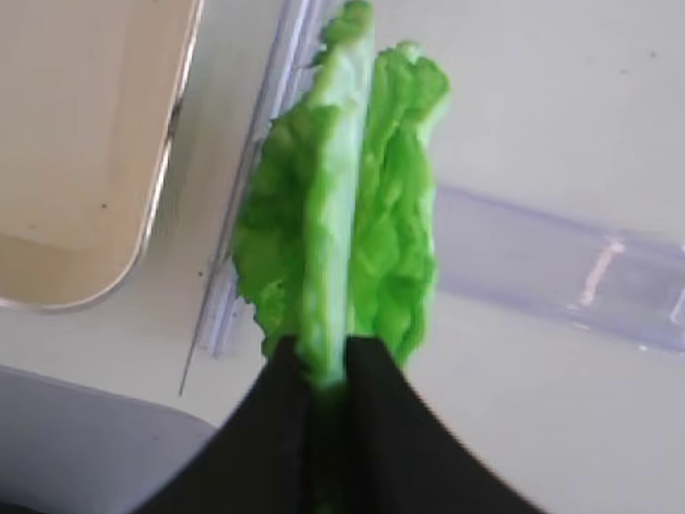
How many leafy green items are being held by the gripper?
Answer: The gripper is holding one leafy green item.
What is the direct line distance between the cream tray at (102, 140) and point (360, 399)? Use a full sentence.
Answer: As the crow flies, the cream tray at (102, 140) to point (360, 399) is 153mm.
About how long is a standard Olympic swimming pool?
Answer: 50 metres
What is the depth value of the cream tray at (102, 140)? Use a full sentence.
Answer: From the viewpoint of this photo, the cream tray at (102, 140) is 219mm away.
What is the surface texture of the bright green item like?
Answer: It is crinkled and ruffled, with wavy edges.
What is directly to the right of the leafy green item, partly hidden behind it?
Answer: A clear, purplish-tinted plastic strip is to its right.
Point (655, 387) from point (678, 18), distance? Use a full sentence.
Answer: In the real scene, point (655, 387) and point (678, 18) are separated by 122mm, point to point.
